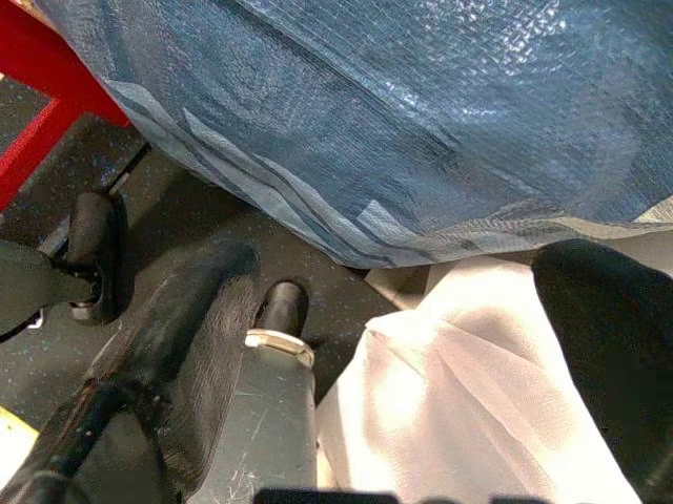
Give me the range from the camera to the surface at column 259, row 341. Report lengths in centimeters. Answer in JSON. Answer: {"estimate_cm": 30.1}
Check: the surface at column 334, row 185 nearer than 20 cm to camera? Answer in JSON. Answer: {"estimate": false}
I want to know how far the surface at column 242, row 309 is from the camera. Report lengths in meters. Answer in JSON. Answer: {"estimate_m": 0.086}
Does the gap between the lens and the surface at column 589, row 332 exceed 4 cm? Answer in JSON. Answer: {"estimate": true}
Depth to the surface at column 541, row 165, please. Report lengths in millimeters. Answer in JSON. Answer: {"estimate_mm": 162}
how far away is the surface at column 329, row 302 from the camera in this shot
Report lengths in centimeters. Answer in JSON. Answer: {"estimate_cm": 70.1}
